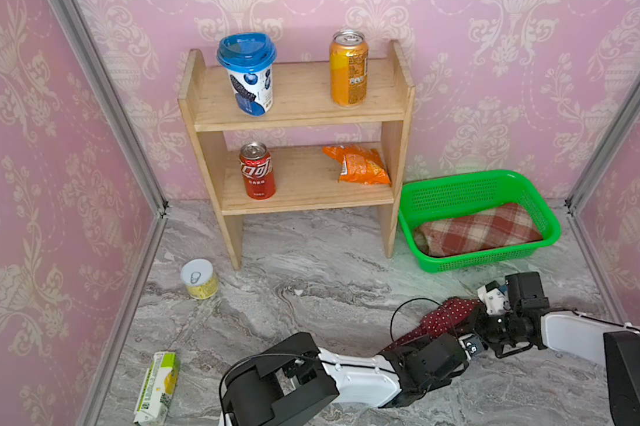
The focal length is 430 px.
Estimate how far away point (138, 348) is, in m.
0.957
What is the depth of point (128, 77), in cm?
97.4
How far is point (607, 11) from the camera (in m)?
0.852
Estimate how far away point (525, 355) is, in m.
0.942
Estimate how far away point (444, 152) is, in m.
1.129
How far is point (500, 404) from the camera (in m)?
0.874
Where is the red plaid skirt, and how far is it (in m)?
(501, 224), 1.072 m
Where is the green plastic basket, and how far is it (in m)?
(421, 199), 1.172 m
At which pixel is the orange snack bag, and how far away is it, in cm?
(359, 165), 92.0 cm
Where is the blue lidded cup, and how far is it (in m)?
(248, 58), 0.689 m
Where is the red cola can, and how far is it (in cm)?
(260, 181), 89.0 cm
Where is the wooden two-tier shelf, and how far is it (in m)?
(308, 178), 0.992 m
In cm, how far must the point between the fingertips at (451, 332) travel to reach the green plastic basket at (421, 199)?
38.5
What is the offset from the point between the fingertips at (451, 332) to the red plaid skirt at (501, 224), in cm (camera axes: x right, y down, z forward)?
15.5, -24.1, 12.6
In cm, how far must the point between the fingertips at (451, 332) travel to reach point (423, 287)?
14.2
